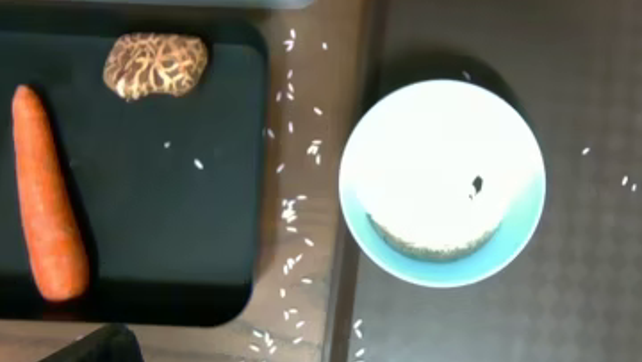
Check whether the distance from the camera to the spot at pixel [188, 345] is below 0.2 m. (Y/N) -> N.
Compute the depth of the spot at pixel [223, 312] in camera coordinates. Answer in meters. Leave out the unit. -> 0.391
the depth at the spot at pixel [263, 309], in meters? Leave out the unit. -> 0.390
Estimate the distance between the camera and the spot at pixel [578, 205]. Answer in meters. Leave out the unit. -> 0.364
